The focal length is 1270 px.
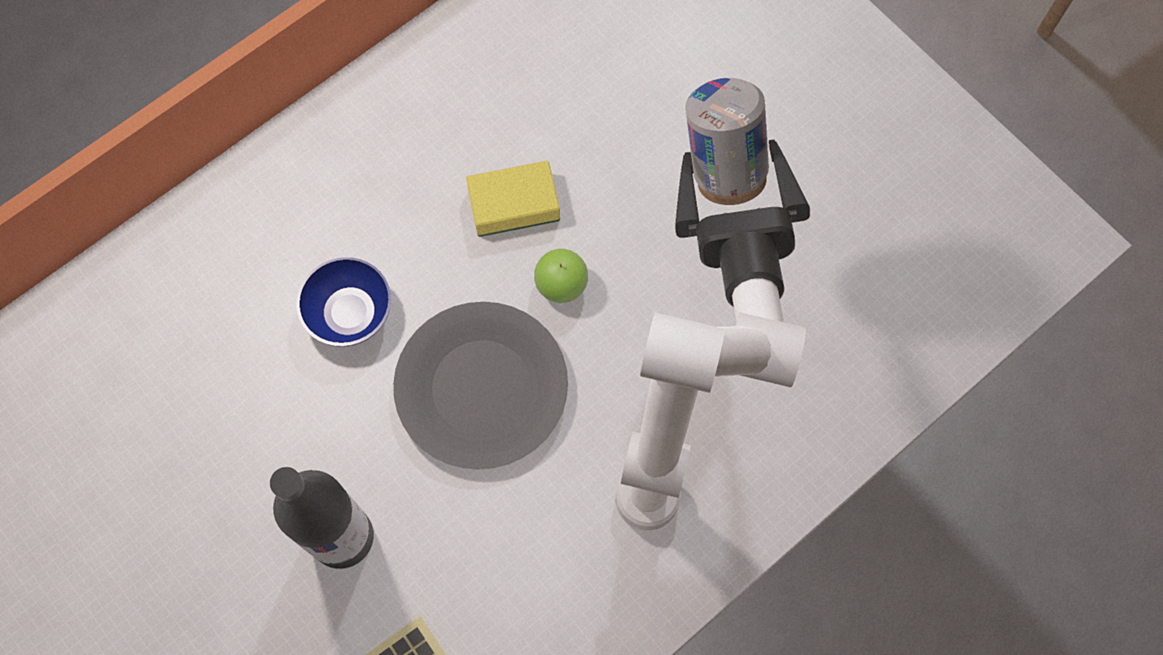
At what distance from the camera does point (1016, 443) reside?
2197 mm

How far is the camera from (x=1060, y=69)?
243.8 cm

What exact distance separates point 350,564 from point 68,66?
4.713ft

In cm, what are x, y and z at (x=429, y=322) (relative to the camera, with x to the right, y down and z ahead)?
(-18.6, -0.6, 156.1)

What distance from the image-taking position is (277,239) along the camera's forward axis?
161.8cm

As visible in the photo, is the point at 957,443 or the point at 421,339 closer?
the point at 421,339

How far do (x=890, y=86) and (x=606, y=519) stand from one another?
2.276 ft

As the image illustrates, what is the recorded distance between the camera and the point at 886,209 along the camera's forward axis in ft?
5.354

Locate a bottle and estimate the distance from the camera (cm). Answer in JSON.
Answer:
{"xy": [321, 517], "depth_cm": 128.6}

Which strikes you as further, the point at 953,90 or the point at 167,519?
the point at 953,90

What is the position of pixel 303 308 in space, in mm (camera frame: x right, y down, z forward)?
(-341, -23, 1557)

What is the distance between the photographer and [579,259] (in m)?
1.553

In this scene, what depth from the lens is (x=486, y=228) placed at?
159.7 cm

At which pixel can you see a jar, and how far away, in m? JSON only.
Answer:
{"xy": [728, 140], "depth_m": 1.313}

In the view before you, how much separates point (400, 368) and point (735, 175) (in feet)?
1.567

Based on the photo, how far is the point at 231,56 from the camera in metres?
1.537

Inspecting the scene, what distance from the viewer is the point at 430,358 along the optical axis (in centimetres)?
155.7

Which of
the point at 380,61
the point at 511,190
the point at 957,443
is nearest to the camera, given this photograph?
the point at 511,190

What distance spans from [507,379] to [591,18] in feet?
1.715
